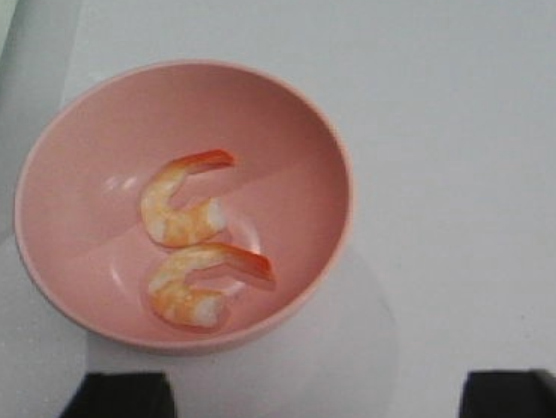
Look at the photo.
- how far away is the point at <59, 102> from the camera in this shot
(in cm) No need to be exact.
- Roughly 39 cm.
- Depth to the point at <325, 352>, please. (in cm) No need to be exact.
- Roughly 33 cm.
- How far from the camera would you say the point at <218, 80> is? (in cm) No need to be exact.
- Roughly 33 cm.
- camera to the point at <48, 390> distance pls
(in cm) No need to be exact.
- Roughly 32 cm.
